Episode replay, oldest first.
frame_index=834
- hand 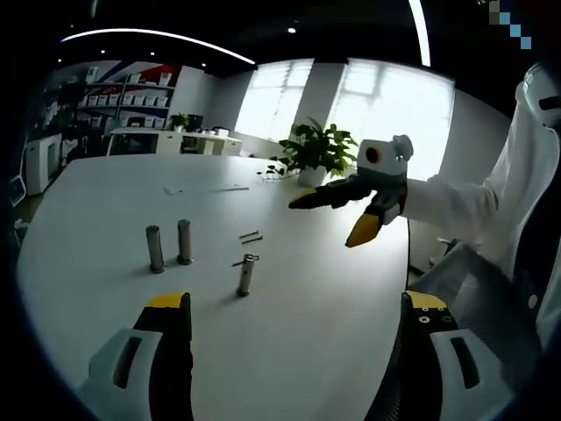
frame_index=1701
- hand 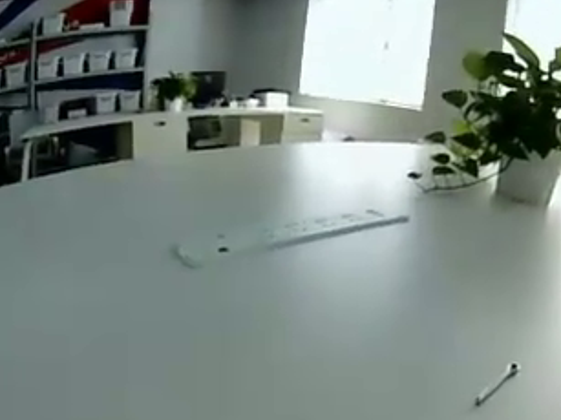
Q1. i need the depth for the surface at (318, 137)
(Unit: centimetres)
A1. Approx. 331.9 cm

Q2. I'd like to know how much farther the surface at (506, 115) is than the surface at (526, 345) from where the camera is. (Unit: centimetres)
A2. Approx. 41.8 cm

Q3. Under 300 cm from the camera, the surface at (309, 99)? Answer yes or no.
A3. No

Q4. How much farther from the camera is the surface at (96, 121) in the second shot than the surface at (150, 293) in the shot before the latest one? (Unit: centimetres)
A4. 269.6 cm

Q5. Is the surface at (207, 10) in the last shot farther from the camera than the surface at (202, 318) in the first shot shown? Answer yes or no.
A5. Yes

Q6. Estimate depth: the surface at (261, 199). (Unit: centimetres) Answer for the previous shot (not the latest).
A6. Approx. 58.0 cm

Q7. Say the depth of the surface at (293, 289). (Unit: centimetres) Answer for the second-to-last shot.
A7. Approx. 26.5 cm

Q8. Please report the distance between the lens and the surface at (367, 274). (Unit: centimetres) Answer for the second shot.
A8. Approx. 32.3 cm

